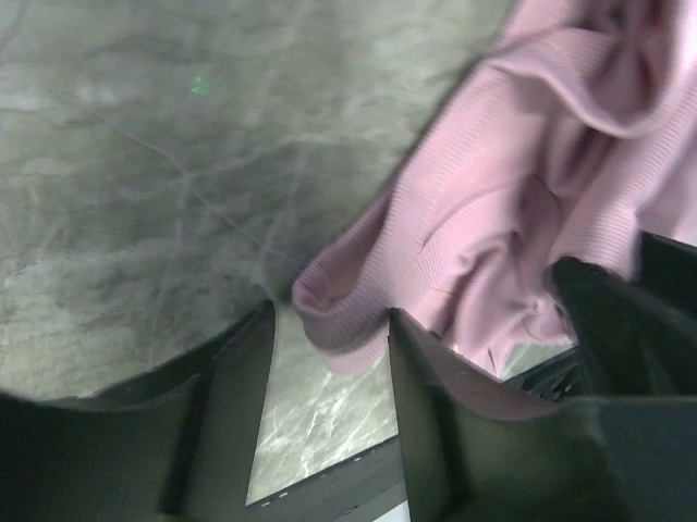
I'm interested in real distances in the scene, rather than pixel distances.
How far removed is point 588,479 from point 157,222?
106 millimetres

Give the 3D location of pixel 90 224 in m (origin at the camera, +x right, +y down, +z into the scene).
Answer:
(-0.061, -0.009, 0.100)

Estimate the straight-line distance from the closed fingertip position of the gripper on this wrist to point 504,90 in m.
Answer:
0.10

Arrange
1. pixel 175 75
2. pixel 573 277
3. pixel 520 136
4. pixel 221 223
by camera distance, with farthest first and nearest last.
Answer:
pixel 520 136 > pixel 573 277 > pixel 221 223 > pixel 175 75

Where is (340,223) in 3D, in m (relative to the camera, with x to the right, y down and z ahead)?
(-0.002, -0.014, 0.147)

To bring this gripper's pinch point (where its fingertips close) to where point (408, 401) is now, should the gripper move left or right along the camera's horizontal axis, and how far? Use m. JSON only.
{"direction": "right", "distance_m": 0.020}

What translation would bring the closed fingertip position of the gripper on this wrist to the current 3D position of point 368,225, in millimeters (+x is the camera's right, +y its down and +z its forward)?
(14, -31, 2)

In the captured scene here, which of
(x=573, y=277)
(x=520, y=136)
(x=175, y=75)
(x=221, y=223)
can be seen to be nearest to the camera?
(x=175, y=75)

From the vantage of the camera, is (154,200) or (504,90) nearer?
(154,200)

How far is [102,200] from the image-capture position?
99 millimetres

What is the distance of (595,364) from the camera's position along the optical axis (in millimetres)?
146

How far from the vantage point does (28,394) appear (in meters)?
0.12

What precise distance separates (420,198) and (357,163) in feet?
0.10

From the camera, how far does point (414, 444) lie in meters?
0.09

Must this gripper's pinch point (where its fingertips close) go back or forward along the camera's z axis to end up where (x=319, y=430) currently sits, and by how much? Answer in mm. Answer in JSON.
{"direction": "forward", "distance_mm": 74}

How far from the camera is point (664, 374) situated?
0.409 ft

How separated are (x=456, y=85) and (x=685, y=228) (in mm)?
132

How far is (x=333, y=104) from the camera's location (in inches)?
4.71

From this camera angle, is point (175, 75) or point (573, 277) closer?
point (175, 75)

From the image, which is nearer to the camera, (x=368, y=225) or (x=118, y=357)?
(x=118, y=357)

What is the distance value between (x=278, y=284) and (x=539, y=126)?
12.1 cm

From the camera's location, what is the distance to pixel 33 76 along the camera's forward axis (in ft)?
0.26

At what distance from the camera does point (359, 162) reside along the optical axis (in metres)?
0.14

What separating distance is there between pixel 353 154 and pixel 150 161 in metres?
0.06

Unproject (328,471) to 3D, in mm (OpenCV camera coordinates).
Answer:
(-11, 126, 258)

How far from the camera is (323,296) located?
0.15 m

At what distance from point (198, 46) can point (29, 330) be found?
0.08 metres
